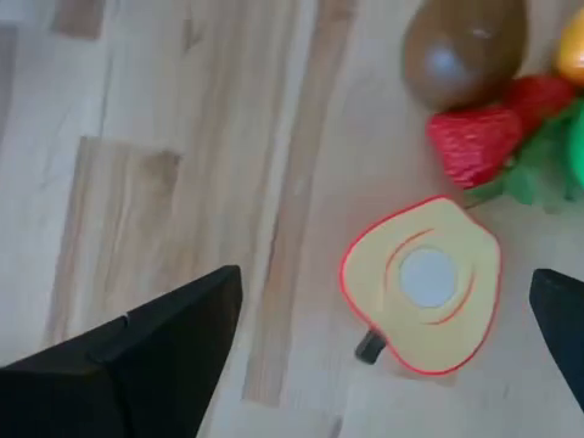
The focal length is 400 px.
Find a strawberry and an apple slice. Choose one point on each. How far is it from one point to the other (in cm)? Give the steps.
Strawberry: pixel (478, 138), depth: about 13.8 cm
Apple slice: pixel (421, 282), depth: about 13.8 cm
Offset in the image plane: about 5.5 cm
Depth offset = 13.8 - 13.8 = 0.0 cm
Total distance = sqrt(offset in the image plane^2 + depth offset^2) = sqrt(5.5^2 + 0.0^2) = 5.5 cm
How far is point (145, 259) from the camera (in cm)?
16.5
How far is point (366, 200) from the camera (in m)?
0.166
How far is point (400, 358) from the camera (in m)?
0.133
